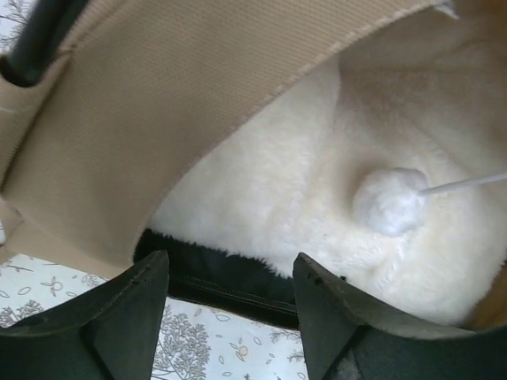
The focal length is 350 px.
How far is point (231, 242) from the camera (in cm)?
21.2
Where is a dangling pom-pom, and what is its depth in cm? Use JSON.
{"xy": [388, 203], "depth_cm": 17.3}
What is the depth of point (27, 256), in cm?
23.1
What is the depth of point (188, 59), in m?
0.071
